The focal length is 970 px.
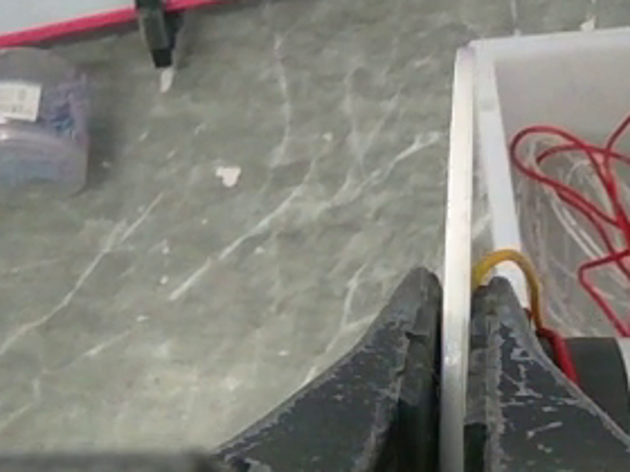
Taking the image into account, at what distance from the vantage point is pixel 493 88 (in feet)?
1.367

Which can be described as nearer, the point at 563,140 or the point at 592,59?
the point at 592,59

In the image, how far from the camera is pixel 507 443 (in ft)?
0.272

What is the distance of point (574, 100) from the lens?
17.50 inches

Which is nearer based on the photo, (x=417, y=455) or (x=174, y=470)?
(x=174, y=470)

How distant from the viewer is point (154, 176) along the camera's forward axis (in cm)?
51.7

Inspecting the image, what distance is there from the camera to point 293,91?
52.7 centimetres

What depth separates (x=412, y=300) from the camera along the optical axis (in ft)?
0.421

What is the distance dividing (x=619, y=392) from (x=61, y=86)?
0.378 meters

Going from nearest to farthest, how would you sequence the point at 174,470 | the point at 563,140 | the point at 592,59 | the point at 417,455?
the point at 174,470 → the point at 417,455 → the point at 592,59 → the point at 563,140

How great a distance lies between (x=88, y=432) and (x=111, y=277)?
0.075 meters

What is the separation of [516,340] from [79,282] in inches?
16.07

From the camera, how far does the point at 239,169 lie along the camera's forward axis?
1.675ft

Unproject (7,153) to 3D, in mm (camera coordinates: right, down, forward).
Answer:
(-138, -39, 484)

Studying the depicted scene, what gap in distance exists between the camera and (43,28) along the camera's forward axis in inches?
20.88

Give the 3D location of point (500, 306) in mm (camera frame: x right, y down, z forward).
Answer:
(24, 9, 124)

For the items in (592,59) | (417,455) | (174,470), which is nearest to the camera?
(174,470)

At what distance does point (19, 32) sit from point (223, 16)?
0.104m

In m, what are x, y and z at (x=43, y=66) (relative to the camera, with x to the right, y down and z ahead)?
(-0.126, -0.082, 0.493)

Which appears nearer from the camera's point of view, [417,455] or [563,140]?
[417,455]

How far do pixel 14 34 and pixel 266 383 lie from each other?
22.8 cm

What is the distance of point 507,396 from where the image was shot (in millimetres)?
94
